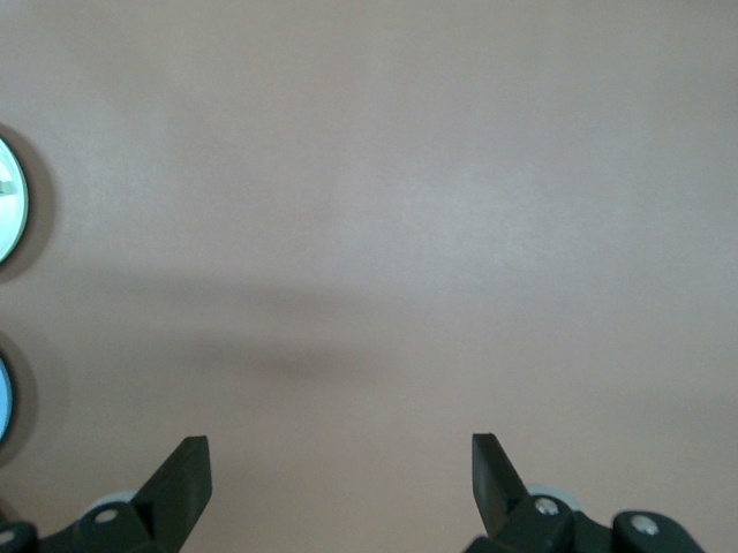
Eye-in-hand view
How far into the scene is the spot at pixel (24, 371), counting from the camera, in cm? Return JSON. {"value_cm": 51.6}
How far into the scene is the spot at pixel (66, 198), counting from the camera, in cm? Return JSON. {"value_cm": 49.9}
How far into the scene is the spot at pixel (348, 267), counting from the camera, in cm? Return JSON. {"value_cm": 50.0}
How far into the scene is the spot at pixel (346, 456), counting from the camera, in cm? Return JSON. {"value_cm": 51.9}
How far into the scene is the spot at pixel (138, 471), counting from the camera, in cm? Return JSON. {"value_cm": 51.8}
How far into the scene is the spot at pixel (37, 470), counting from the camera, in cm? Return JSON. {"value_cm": 52.3}
